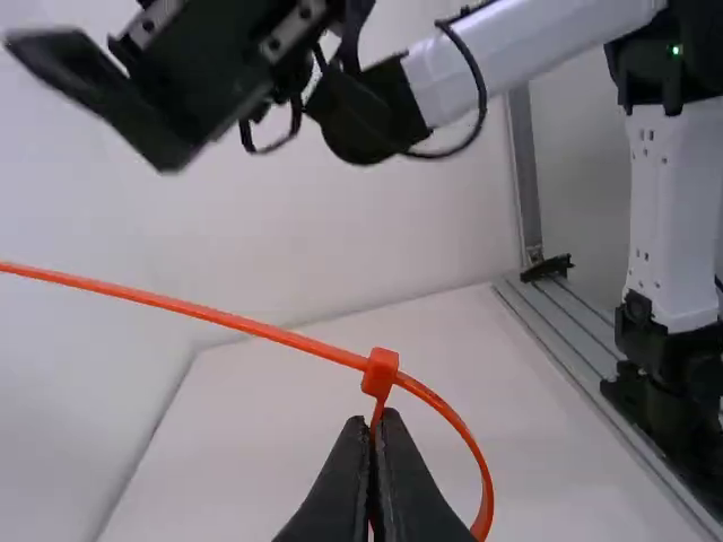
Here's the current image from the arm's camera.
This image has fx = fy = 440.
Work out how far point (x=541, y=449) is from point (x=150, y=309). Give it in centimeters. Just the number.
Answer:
74.1
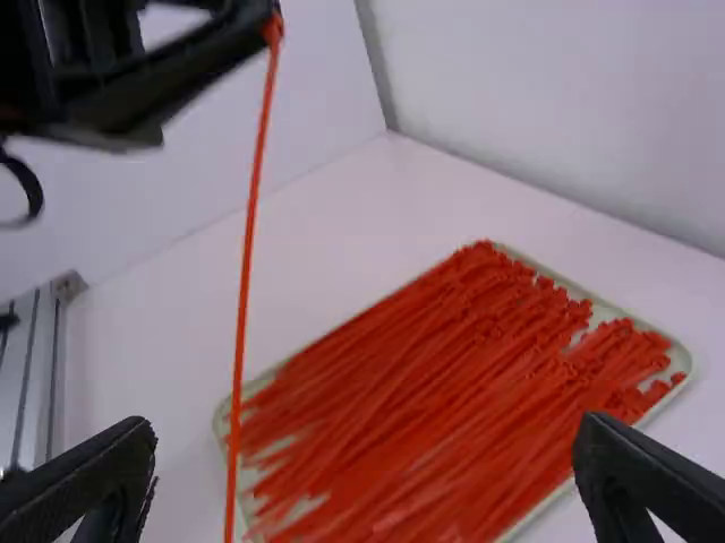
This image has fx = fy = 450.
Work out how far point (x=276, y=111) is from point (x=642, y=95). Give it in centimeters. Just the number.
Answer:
54.8
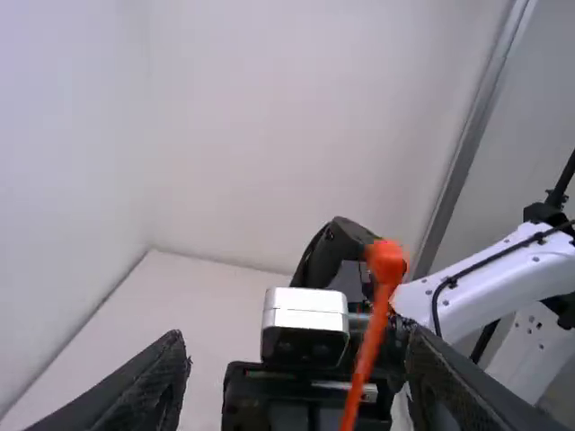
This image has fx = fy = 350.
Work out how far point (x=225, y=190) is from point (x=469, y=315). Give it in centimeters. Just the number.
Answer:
74.9
